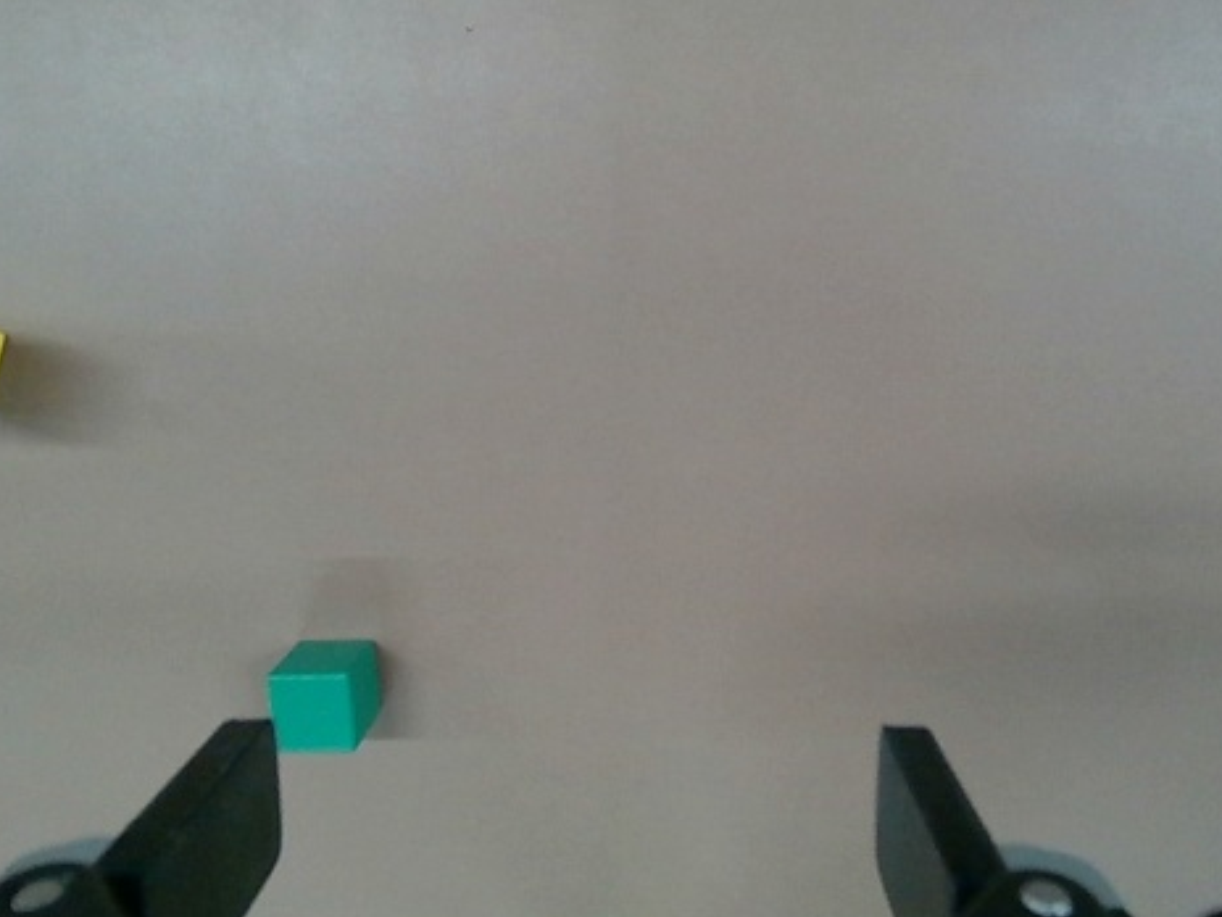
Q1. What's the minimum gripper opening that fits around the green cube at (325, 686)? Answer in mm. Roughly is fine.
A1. ~64 mm

